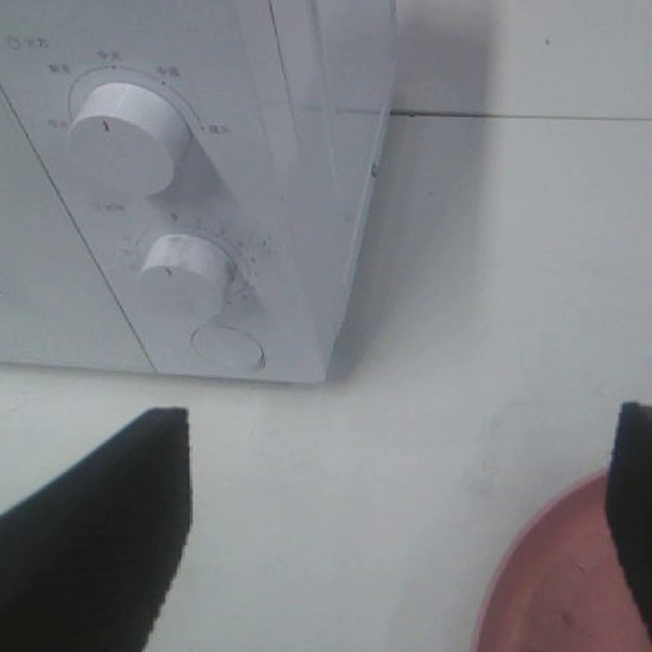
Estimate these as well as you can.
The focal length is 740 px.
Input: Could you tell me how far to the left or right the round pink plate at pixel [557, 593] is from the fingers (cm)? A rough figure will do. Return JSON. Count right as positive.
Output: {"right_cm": 7}
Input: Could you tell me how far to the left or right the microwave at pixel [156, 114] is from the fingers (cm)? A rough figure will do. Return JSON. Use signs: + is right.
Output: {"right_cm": -8}
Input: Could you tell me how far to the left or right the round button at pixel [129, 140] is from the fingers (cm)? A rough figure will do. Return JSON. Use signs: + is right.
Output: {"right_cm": -9}
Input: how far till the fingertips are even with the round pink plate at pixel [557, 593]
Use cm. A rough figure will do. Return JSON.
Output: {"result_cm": 15}
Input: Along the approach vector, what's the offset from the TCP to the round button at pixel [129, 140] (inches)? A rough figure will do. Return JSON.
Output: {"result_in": 6}
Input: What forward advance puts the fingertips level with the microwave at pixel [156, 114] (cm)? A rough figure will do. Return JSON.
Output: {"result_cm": 16}
